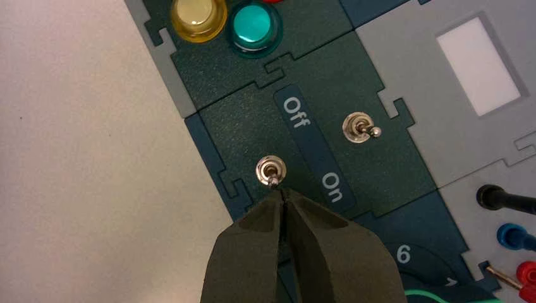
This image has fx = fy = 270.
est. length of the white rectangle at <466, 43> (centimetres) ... 4.9
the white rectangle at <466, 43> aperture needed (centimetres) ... 2.4
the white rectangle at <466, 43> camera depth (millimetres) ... 145
